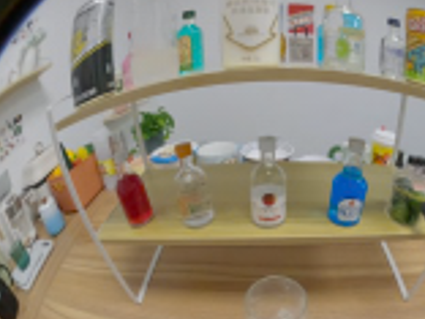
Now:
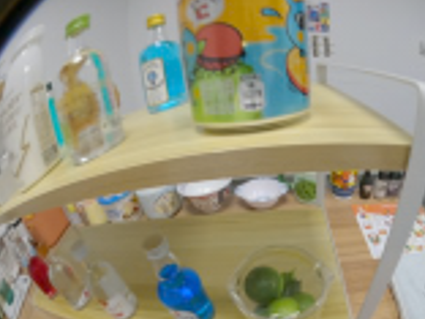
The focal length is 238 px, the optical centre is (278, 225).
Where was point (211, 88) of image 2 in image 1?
out of view
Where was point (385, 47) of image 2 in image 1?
hidden
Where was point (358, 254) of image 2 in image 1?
hidden
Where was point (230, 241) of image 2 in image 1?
hidden
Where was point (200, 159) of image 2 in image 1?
out of view
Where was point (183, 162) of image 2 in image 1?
out of view
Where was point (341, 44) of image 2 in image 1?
hidden
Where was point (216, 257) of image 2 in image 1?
hidden
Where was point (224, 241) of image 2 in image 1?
hidden
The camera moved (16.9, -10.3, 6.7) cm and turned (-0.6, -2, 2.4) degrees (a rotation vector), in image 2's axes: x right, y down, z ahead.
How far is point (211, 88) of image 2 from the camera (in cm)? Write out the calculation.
Match in image 1: out of view, so can't triangulate
Depth by eye ≈ 7.4 cm
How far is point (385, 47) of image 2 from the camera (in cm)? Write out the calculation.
Match in image 1: hidden, so can't triangulate
Depth by eye ≈ 133.9 cm
